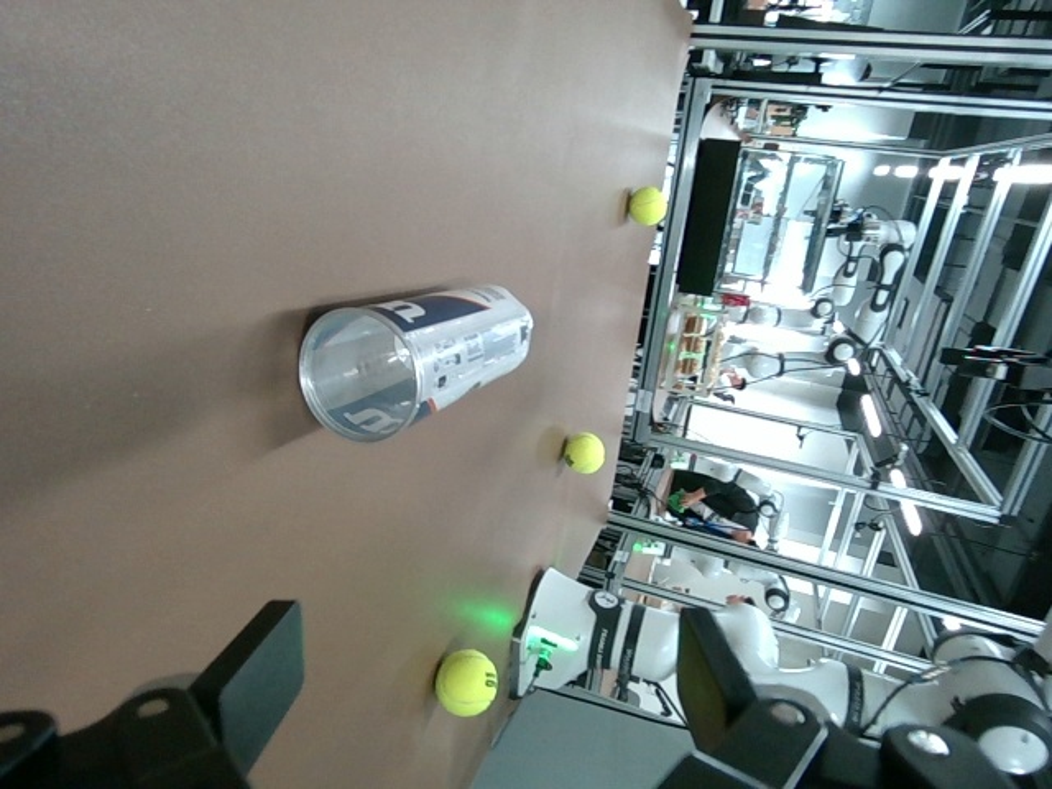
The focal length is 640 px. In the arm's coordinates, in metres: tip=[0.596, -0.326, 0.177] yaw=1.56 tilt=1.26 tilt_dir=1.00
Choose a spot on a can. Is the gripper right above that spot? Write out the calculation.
Can: pixel (413, 359)
Spot straight below the gripper: (8, 485)
Error right in the image ≈ 0.163 m
Error up in the image ≈ -0.032 m, ignoring height (the point only appears above the landing spot because of the viewpoint)
Image right, in the arm's axes = (cos(yaw), sin(yaw)) = (cos(1.56), sin(1.56)) = (0.011, 1.000)
Image up, in the arm's axes = (-sin(yaw), cos(yaw)) = (-1.000, 0.011)
Move = error right × image right + error up × image up = 0.163 × (0.011, 1.000) + (-0.032) × (-1.000, 0.011) = (0.034, 0.163) m
Target = tip + move = (0.596, -0.326) + (0.034, 0.163) = (0.630, -0.163) m
Length of the move = √(0.034² + 0.163²) = 0.167 m
Lined up (within 0.02 m)? 0.167 ≥ 0.02, so no
